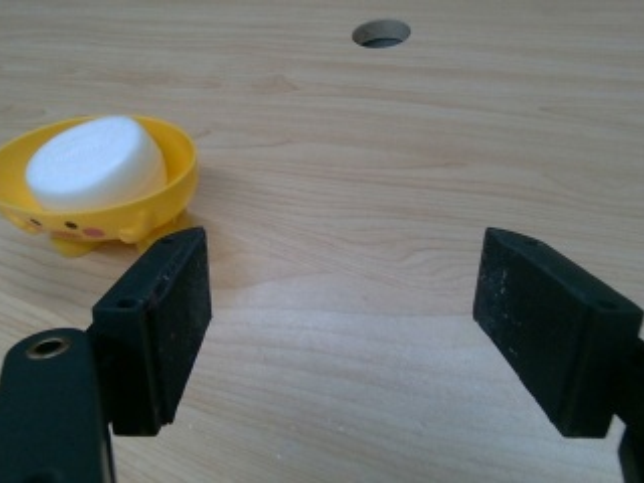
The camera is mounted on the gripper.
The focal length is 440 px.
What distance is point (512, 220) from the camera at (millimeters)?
238 millimeters or so.
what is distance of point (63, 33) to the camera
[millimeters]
Point (63, 33) sits about 461 millimeters away.
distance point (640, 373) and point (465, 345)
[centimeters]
Best guess: 13.3 centimeters.
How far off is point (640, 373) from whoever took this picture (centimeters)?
I'd estimate 6.8 centimeters.
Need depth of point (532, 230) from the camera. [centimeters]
Around 23.3 centimeters.
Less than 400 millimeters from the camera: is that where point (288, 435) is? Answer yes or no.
yes
